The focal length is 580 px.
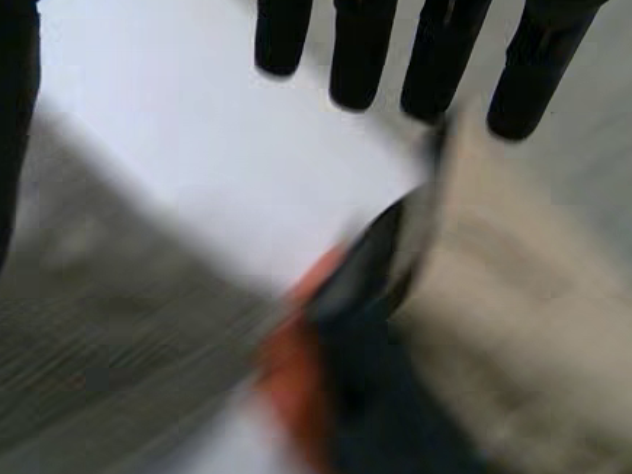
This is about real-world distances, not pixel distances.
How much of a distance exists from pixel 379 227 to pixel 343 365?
0.148m

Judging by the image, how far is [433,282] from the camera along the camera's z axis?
8.16 inches

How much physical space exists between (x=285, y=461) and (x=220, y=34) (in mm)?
393

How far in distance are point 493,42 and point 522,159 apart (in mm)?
127

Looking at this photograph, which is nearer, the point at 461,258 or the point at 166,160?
the point at 461,258

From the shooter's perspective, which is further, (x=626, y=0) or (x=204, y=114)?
(x=626, y=0)

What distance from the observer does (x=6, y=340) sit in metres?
0.207

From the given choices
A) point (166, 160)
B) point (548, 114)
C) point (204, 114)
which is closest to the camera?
point (166, 160)

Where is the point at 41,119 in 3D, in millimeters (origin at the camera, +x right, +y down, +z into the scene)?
(-144, -61, 292)

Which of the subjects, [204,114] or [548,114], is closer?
[204,114]

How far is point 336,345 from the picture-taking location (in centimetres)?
22.8

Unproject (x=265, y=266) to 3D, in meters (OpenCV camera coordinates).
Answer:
(-0.031, 0.018, 0.347)

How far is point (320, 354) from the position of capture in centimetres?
25.6

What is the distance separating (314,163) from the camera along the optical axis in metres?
0.486

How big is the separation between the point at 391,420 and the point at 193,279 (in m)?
0.131

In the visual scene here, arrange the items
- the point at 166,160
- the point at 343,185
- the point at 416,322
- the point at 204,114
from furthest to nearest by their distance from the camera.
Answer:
the point at 343,185 > the point at 204,114 > the point at 166,160 > the point at 416,322

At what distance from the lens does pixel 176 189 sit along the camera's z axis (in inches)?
13.13

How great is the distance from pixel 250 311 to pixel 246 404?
5.9 centimetres

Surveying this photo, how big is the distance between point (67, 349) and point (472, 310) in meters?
0.158

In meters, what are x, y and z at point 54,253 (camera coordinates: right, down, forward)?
(-0.116, 0.007, 0.246)

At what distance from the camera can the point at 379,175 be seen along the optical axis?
0.575 meters

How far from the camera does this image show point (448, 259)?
216mm

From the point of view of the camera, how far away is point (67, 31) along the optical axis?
1.167 feet
